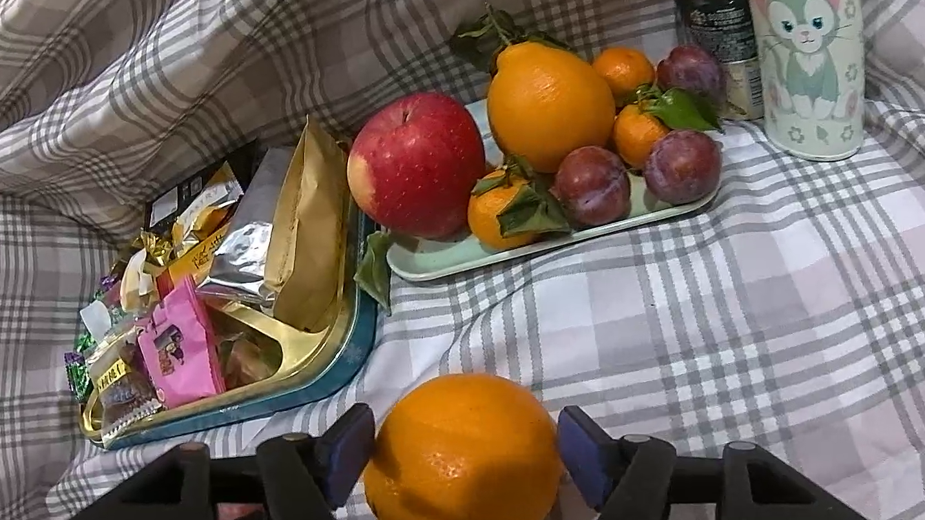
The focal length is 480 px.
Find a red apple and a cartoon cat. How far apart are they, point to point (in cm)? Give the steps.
Red apple: at (416, 166), depth ≈ 22.8 cm
Cartoon cat: at (800, 24), depth ≈ 16.0 cm
Difference across the image ≈ 19.3 cm
Depth difference = 22.8 - 16.0 = 6.8 cm
Total distance = √(difference across the image² + depth difference²) = √(19.3² + 6.8²) = 20.5 cm
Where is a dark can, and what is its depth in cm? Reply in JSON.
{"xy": [716, 24], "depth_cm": 21.2}
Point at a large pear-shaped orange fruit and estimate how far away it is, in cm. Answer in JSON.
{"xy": [549, 102], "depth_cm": 22.2}
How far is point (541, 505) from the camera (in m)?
0.132
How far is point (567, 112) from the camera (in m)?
0.222
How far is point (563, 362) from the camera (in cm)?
20.9
